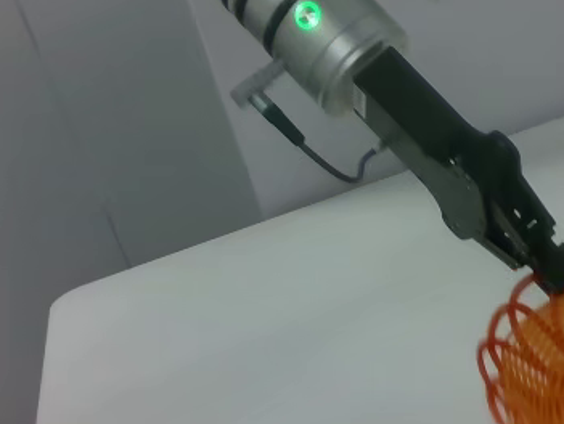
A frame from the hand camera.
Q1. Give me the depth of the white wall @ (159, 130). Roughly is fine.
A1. It's about 127 centimetres away.

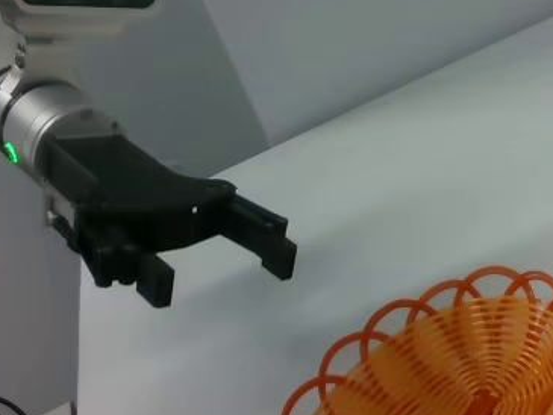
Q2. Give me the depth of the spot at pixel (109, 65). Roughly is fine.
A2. It's about 125 centimetres away.

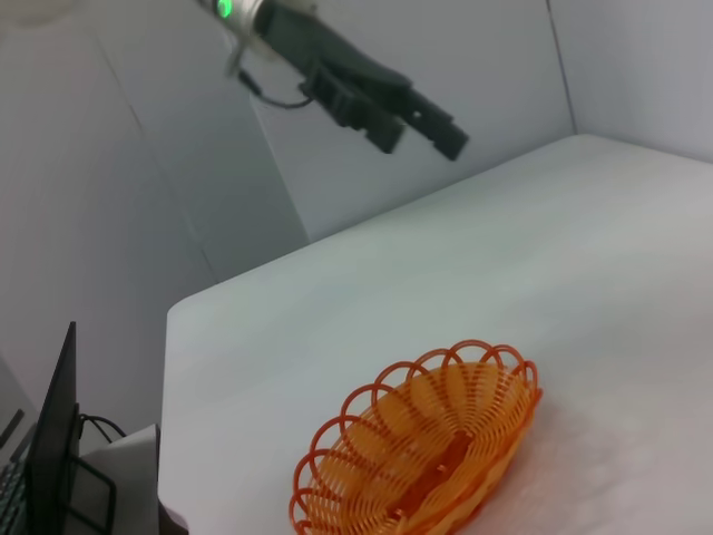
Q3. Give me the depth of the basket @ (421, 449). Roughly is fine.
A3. It's about 45 centimetres away.

